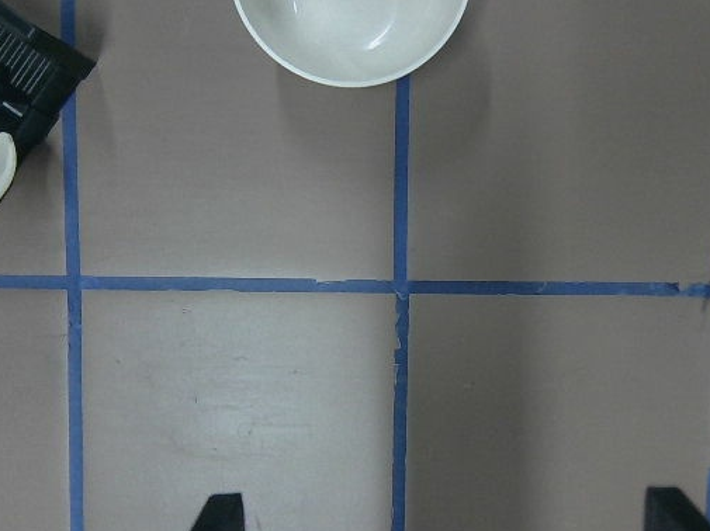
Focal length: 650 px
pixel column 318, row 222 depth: 19 in
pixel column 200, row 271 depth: 19 in
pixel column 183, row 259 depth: 19 in
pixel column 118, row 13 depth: 19 in
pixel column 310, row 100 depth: 19 in
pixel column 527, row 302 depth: 19 in
